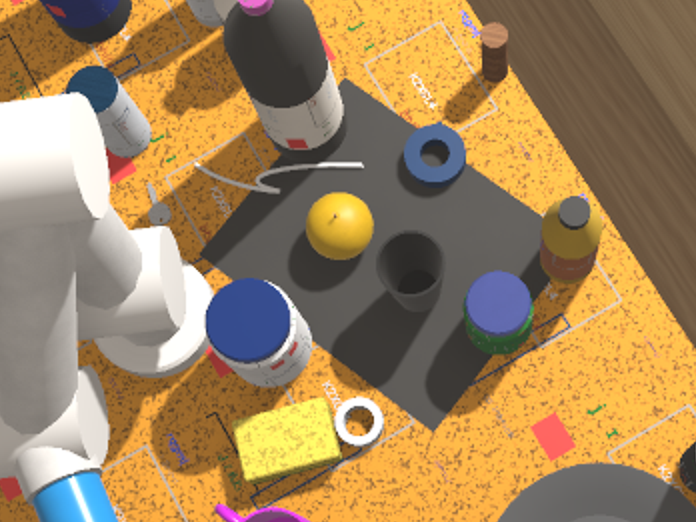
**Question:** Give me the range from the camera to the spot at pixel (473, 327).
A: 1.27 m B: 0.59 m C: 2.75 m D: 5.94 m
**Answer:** A

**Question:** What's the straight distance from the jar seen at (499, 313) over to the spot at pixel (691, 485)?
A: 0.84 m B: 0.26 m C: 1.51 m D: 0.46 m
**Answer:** B

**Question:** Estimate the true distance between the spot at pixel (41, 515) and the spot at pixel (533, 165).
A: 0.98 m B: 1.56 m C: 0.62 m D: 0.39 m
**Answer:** C

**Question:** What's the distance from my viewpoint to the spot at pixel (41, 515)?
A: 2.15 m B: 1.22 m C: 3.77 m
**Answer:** B

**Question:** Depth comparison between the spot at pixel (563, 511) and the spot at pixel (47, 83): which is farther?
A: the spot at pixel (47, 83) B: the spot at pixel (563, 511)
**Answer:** A

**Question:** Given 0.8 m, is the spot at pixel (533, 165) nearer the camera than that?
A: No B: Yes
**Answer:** A

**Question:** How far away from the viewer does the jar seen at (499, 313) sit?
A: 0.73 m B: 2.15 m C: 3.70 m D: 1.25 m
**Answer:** D

